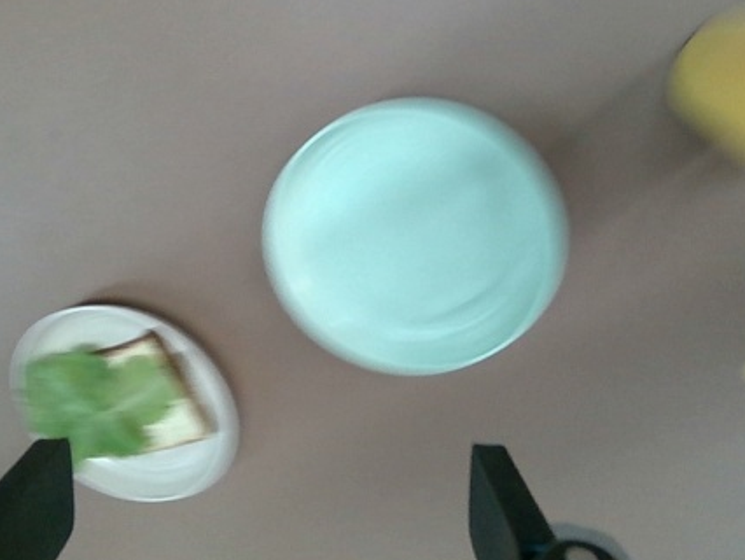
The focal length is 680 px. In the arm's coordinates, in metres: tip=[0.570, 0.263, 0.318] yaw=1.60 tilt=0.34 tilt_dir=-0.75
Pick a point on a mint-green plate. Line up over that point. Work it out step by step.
Mint-green plate: at (417, 221)
Spot straight below the gripper: (413, 141)
Gap right in the image ≈ 0.004 m
Gap up in the image ≈ -0.058 m
Image right, in the arm's axes = (cos(yaw), sin(yaw)) = (cos(1.60), sin(1.60)) = (-0.029, 1.000)
Image up, in the arm's axes = (-sin(yaw), cos(yaw)) = (-1.000, -0.029)
Move = gap right · image right + gap up · image up = 0.004 · (-0.029, 1.000) + (-0.058) · (-1.000, -0.029) = (0.058, 0.006) m
New position = tip + move = (0.570, 0.263) + (0.058, 0.006) = (0.628, 0.269) m
Length of the move = √(0.058² + 0.006²) = 0.058 m
Lined up to begin with (within 0.02 m)? 0.058 ≥ 0.02, so no
